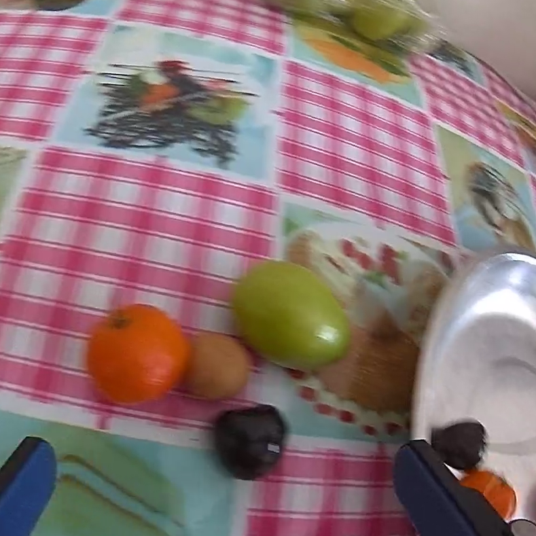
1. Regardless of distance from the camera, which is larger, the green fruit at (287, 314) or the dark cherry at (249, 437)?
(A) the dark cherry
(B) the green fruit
(B)
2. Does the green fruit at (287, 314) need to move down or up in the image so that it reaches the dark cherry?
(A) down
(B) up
(A)
